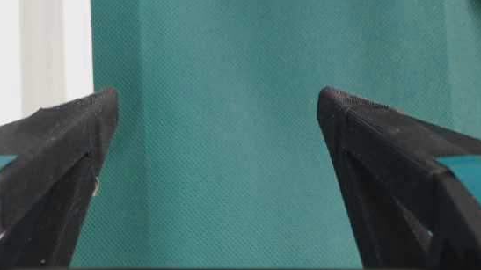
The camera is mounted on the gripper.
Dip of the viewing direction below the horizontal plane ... 88 degrees
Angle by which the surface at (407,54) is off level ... 0 degrees
